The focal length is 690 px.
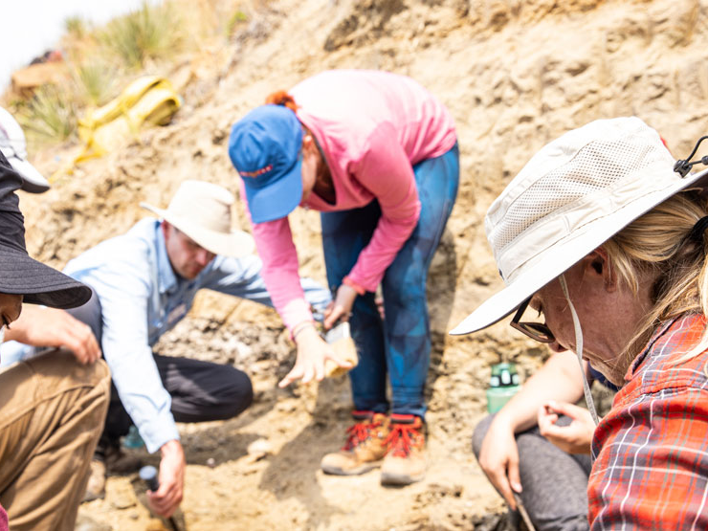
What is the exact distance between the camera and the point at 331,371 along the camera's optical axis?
8.79ft

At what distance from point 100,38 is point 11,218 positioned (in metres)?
9.66

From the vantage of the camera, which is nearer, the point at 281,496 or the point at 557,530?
the point at 557,530

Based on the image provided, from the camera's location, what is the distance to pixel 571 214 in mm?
1206

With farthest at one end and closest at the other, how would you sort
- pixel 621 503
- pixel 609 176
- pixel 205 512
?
pixel 205 512 > pixel 609 176 > pixel 621 503

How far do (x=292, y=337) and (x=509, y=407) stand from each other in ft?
3.20

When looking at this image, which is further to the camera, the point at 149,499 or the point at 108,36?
the point at 108,36

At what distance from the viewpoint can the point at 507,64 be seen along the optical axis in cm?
379

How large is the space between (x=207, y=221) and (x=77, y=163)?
140 inches

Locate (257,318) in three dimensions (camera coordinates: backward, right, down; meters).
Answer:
(-4.30, -0.61, 0.33)

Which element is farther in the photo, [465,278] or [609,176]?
[465,278]

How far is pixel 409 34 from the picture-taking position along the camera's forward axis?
4462 millimetres

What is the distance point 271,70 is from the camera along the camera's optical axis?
213 inches

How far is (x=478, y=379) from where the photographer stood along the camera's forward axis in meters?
3.38

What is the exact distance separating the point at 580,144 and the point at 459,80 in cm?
289

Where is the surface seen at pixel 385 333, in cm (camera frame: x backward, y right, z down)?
(-304, 13, 30)

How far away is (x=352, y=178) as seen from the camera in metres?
2.64

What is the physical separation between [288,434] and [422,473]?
0.94 meters

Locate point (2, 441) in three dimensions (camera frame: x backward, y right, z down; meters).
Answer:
(-2.00, -1.06, 0.53)

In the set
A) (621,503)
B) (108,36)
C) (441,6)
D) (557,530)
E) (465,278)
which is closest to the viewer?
(621,503)

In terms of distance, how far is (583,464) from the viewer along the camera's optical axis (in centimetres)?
212

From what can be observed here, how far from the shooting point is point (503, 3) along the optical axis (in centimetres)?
410

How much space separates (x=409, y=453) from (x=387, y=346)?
0.46 m
